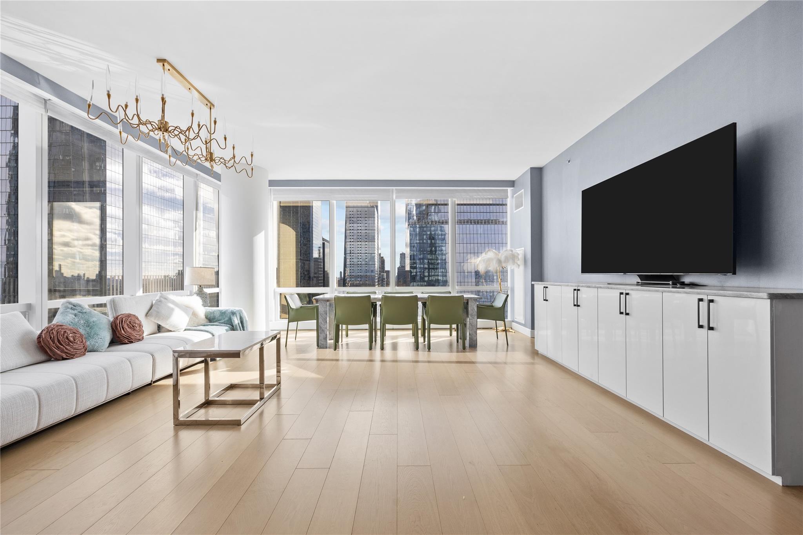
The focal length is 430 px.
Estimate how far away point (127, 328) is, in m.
4.078
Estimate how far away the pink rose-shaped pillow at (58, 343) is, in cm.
331.1
